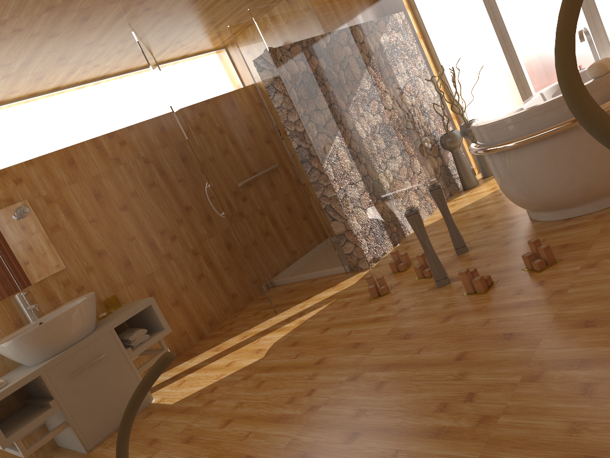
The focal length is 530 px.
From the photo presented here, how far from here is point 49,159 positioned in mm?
3706

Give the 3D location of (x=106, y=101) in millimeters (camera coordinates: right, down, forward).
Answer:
(-1595, -1021, 4241)

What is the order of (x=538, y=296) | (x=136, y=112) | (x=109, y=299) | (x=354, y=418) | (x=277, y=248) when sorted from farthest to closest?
1. (x=277, y=248)
2. (x=136, y=112)
3. (x=109, y=299)
4. (x=538, y=296)
5. (x=354, y=418)

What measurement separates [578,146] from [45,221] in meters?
3.32

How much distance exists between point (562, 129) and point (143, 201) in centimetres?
296

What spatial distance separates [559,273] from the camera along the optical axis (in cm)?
245

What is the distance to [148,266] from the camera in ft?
13.3

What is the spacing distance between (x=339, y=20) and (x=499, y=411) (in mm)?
3384

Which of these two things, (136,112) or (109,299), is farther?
(136,112)

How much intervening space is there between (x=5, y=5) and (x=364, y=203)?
8.31ft

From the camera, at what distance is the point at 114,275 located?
3849 mm

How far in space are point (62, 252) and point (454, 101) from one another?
350cm

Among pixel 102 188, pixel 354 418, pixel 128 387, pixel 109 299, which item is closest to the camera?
pixel 354 418

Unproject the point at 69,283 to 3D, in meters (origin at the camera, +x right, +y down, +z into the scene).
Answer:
(-1.61, 0.37, 3.63)

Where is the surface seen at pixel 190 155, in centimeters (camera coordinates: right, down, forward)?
(-98, -63, 450)

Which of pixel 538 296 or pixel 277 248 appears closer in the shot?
pixel 538 296

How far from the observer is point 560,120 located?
2717mm

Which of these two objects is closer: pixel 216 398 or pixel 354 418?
pixel 354 418

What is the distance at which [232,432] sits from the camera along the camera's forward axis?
245 cm

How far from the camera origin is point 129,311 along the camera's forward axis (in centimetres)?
336

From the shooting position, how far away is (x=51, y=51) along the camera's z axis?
321 cm

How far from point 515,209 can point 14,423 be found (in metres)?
3.41

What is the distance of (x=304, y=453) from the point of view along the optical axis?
79.5 inches
